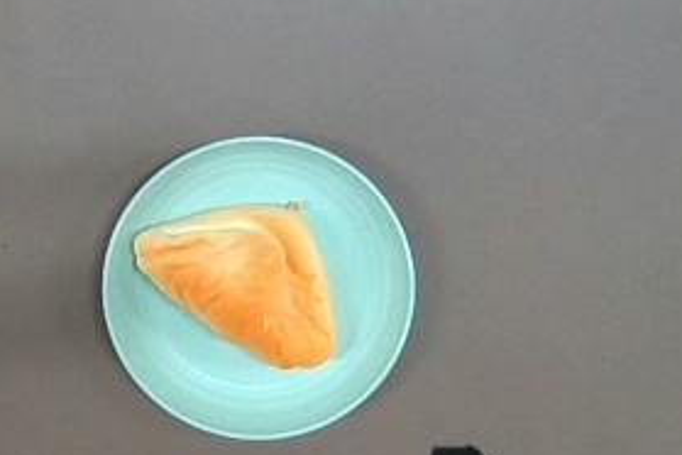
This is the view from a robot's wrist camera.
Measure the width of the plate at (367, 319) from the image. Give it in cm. About 20.1 centimeters across.
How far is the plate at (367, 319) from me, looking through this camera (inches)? Somewhere near 24.2 inches.
